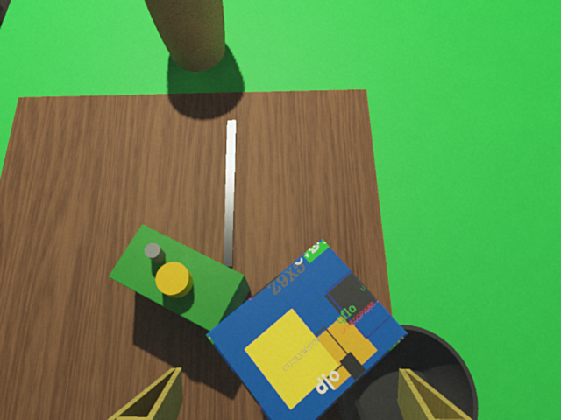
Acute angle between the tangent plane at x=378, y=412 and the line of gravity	90°
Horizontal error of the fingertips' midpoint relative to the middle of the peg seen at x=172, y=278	0.108 metres
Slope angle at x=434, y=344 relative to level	76°
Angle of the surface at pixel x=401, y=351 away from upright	39°
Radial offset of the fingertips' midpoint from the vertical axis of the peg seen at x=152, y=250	0.135 metres
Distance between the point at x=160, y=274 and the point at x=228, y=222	0.110 metres
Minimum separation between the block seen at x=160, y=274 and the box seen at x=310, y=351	0.026 metres
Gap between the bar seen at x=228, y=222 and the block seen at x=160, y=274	0.007 metres
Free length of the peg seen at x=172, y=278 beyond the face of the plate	0.017 metres
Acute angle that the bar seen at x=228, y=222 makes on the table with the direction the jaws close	89°
